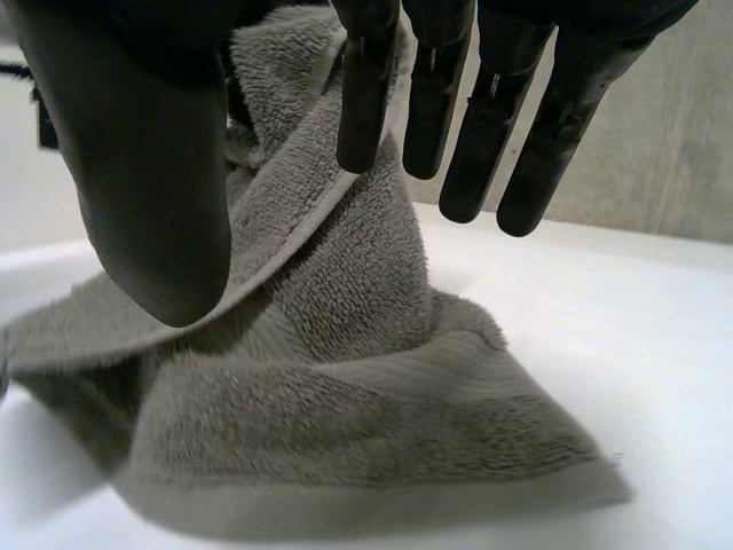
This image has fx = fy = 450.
Seen from the camera, of pixel <699, 104> and pixel <425, 185> the further one is pixel <425, 185>.
Relative to the camera, pixel <682, 97> sits at a depth of 551 millimetres.
Measured point to point, pixel <730, 125> and pixel <656, 117> are 76 millimetres apart.
The scene depth at pixel <730, 125> is 528 millimetres.
Measured point to point, pixel <699, 104> and pixel <425, 185> are 405 millimetres apart.
